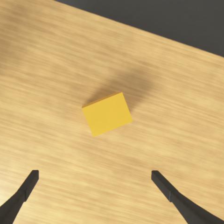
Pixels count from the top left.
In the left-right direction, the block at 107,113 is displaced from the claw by 2.9 centimetres to the right.
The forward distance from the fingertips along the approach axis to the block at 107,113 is 14.7 centimetres.
